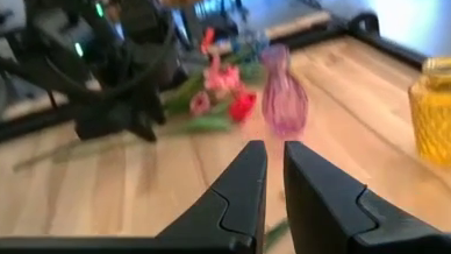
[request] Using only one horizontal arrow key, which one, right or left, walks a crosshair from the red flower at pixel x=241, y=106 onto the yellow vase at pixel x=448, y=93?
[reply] right
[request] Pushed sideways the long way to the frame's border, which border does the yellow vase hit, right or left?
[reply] left
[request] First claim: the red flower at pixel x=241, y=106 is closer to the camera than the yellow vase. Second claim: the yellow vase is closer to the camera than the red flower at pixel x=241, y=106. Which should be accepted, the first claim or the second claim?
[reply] the second claim
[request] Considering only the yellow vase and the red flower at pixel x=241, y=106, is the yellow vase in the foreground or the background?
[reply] the foreground
